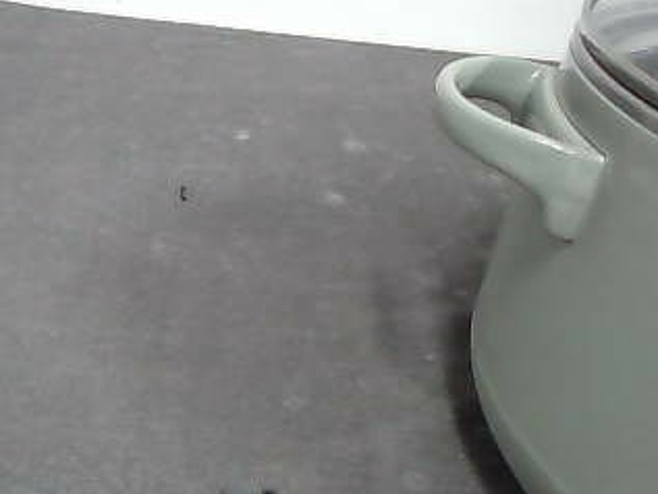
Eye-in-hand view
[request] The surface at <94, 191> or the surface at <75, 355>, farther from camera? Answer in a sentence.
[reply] Between the surface at <94, 191> and the surface at <75, 355>, the one lying at greater depth is the surface at <94, 191>.
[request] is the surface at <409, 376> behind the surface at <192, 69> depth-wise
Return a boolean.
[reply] False
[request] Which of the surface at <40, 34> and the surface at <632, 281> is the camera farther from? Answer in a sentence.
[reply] Comparing how far the surface at <40, 34> and the surface at <632, 281> are from the camera, the farther is the surface at <40, 34>.
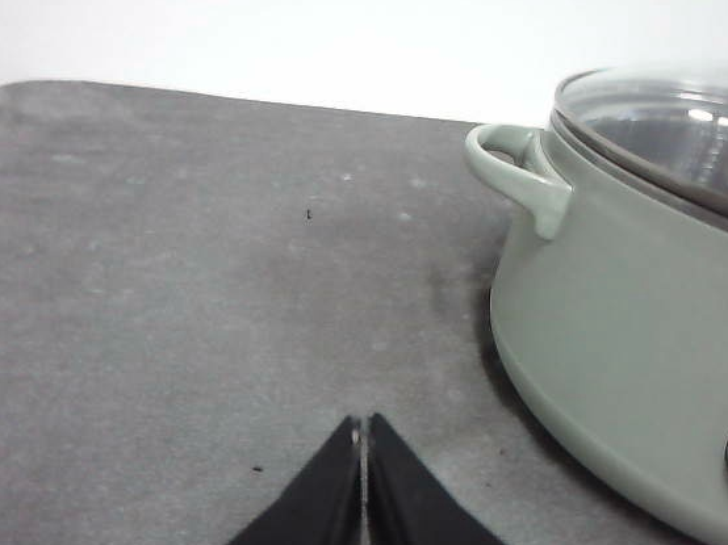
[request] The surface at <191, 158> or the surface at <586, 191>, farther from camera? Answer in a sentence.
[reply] Between the surface at <191, 158> and the surface at <586, 191>, the one lying at greater depth is the surface at <191, 158>.
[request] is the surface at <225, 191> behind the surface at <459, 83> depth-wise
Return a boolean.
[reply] False
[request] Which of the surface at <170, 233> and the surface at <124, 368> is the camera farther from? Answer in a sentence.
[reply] Comparing how far the surface at <170, 233> and the surface at <124, 368> are from the camera, the farther is the surface at <170, 233>.
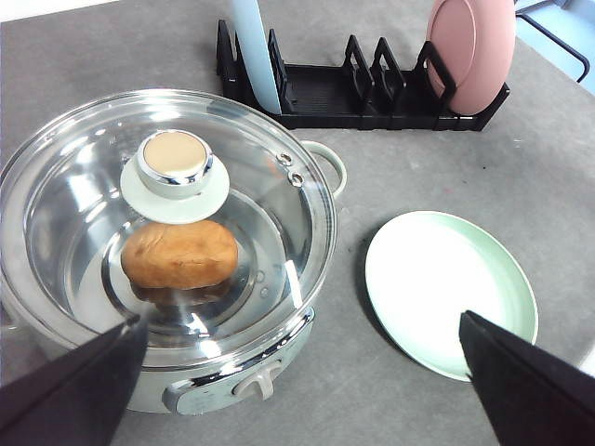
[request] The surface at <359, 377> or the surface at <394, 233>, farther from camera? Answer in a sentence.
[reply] Between the surface at <359, 377> and the surface at <394, 233>, the one lying at greater depth is the surface at <394, 233>.
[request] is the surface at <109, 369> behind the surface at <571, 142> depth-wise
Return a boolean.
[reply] False
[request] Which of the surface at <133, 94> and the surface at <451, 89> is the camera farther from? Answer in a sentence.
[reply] Comparing how far the surface at <133, 94> and the surface at <451, 89> are from the camera, the farther is the surface at <451, 89>.
